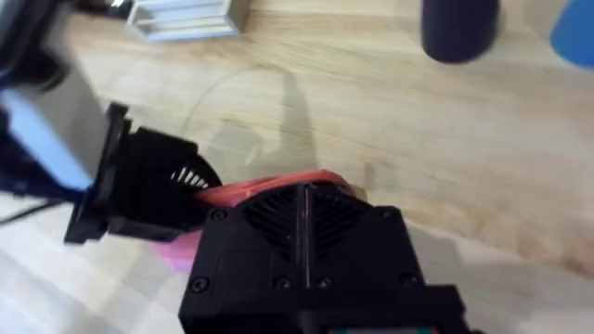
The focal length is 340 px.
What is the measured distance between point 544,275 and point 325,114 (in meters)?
0.26

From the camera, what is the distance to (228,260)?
0.397 ft

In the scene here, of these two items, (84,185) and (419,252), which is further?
(419,252)

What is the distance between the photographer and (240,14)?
18.87 inches

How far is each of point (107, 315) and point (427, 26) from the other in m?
0.49

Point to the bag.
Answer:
(271, 183)

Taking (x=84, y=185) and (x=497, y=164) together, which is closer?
(x=84, y=185)

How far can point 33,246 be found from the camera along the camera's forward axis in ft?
1.62

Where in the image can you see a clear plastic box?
(181,17)

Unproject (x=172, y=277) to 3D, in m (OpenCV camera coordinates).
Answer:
(-0.152, 0.137, 0.400)

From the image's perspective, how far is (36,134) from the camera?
0.19 m

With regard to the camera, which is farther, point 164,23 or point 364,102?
point 164,23

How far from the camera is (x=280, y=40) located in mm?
457

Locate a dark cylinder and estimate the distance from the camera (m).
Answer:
[460, 27], 0.317 m

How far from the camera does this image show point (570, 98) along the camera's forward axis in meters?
0.31

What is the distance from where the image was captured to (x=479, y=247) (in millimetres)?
303

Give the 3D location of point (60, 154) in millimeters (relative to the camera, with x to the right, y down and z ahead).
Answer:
(-146, -5, 206)

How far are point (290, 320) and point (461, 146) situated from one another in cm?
29.3

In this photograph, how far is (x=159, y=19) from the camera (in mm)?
543

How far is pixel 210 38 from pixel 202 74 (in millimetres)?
62
